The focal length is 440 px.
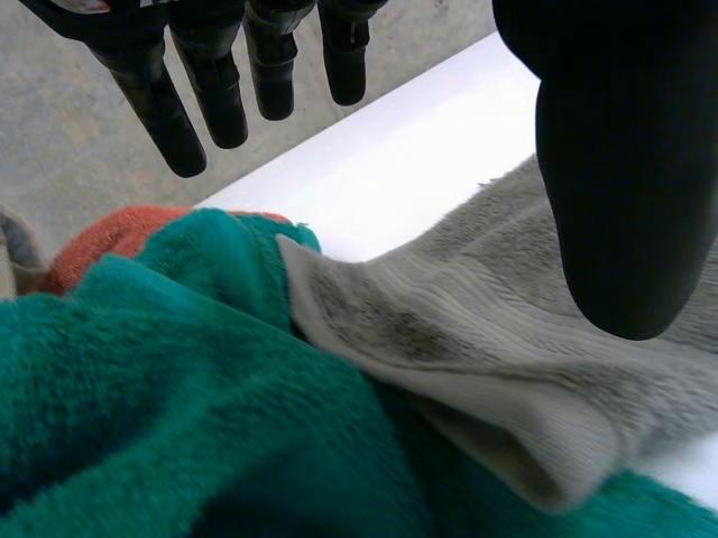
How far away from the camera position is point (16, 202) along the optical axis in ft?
1.732

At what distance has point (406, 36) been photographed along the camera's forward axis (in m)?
0.648

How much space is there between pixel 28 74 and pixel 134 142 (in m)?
0.121

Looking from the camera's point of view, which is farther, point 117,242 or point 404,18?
point 404,18

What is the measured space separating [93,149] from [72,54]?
0.105m

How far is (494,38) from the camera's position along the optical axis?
0.666 m

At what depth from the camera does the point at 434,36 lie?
2.182 feet

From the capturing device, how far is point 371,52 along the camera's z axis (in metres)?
0.636

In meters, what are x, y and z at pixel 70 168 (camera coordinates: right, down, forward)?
(-0.356, -0.128, 0.536)

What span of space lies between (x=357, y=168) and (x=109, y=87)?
0.317m

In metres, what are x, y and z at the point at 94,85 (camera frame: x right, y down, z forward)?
(-0.312, -0.221, 0.514)

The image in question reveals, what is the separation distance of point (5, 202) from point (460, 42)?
66.6 centimetres

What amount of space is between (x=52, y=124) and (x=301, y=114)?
1.001 ft

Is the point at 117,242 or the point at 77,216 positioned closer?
the point at 117,242

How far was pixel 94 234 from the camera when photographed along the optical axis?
9.62 inches

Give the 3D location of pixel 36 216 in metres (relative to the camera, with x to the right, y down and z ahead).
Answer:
(-0.402, -0.070, 0.542)

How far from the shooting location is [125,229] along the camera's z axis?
0.241 metres

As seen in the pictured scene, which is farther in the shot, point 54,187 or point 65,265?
point 54,187

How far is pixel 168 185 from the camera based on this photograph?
0.591 meters

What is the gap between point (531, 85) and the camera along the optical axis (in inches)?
18.19

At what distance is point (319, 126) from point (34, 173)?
1.199 feet
